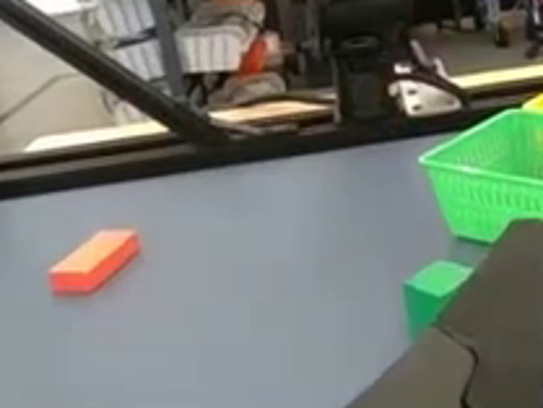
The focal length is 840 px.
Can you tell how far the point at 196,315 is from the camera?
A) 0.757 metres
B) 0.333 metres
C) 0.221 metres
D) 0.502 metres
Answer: D
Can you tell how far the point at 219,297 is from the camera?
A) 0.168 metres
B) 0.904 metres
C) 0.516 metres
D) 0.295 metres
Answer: C
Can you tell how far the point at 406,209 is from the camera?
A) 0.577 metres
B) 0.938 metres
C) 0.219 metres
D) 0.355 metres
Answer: A
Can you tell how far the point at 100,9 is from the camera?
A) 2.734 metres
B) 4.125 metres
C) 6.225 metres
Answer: A
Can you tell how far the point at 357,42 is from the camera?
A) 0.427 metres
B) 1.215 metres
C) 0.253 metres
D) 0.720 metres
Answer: D
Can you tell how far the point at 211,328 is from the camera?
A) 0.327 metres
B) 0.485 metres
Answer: B
